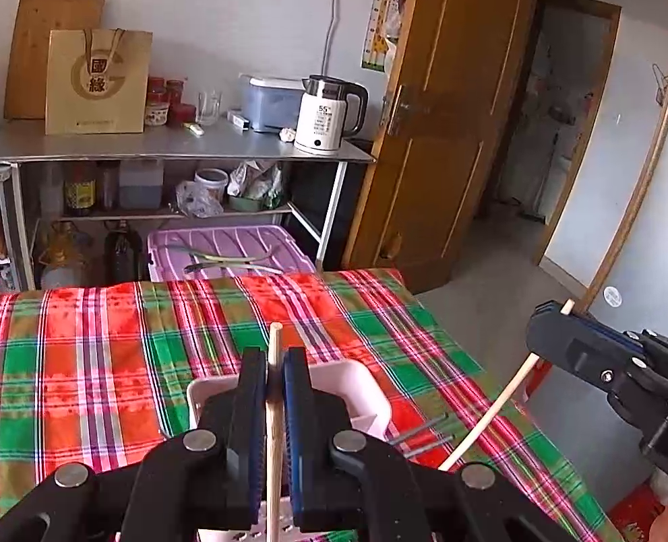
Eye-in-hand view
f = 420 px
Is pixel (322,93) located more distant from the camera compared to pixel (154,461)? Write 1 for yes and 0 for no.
1
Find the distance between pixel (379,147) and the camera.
~1.38 m.
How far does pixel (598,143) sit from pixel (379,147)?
~1.95 m.
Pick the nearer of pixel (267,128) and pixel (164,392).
Pixel (164,392).
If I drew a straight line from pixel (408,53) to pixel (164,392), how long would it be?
~1.24 m.
